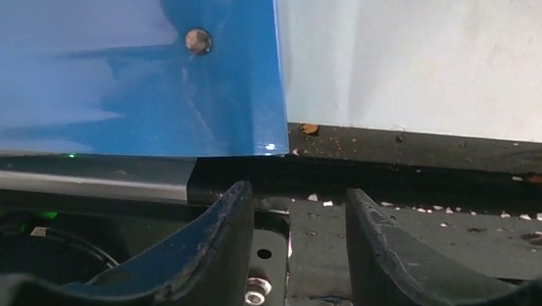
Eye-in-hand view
distance from camera to the surface at (432, 22) (millimeters) ... 133
the surface at (373, 290) depth from viewpoint (millimeters) ... 90
the surface at (293, 164) depth from viewpoint (millimeters) ... 184
the surface at (268, 141) vs the surface at (467, 179) nearer camera ... surface at (268, 141)
the surface at (39, 53) z-depth (millimeters) ... 151
